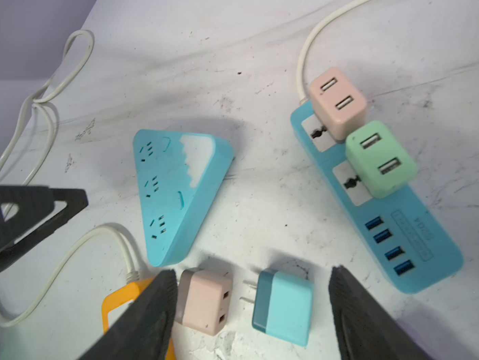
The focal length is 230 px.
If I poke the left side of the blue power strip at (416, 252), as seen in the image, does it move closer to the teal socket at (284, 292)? no
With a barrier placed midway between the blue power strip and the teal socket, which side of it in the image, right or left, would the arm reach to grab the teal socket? left
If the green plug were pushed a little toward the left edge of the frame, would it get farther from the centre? no
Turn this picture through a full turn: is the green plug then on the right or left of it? right
